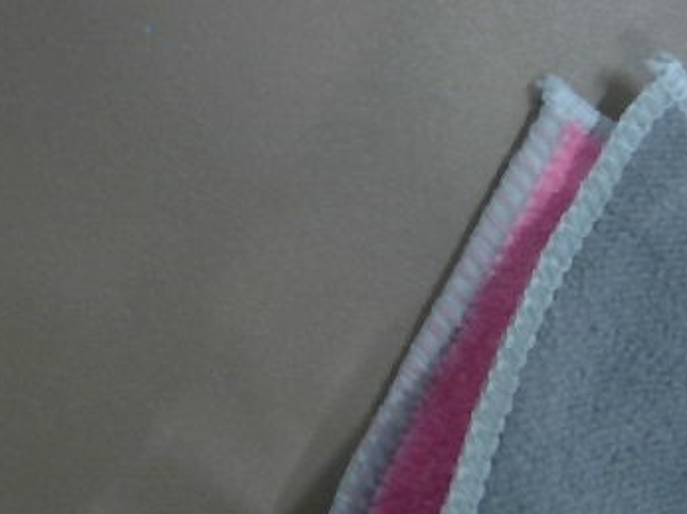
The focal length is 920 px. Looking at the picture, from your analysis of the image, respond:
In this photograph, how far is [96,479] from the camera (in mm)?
155

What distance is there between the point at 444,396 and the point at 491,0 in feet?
0.251

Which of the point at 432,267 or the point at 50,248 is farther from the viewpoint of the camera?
the point at 432,267

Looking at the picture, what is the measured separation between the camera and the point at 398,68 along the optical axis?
0.168 meters

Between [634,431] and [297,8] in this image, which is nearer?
[297,8]

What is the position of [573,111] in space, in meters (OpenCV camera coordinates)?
(0.046, -0.029, 0.180)

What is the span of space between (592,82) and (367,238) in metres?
0.058

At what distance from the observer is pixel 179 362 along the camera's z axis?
15.9 centimetres

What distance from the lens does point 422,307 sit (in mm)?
174

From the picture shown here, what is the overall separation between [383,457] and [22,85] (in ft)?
0.293

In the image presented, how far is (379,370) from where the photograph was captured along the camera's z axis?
0.562ft

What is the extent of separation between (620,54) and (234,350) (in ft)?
0.322

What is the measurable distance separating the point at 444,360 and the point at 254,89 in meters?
0.061

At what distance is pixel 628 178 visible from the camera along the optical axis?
0.603 feet

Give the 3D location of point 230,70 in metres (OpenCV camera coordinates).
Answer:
(-0.019, -0.032, 0.158)

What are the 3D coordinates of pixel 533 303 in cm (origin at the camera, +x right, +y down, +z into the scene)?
(3.7, 0.9, 17.7)

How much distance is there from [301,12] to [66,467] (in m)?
0.086

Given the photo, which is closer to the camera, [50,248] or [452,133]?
[50,248]

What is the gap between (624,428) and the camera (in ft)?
0.610

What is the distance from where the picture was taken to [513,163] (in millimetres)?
177

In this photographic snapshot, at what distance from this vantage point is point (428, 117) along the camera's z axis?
0.562 feet
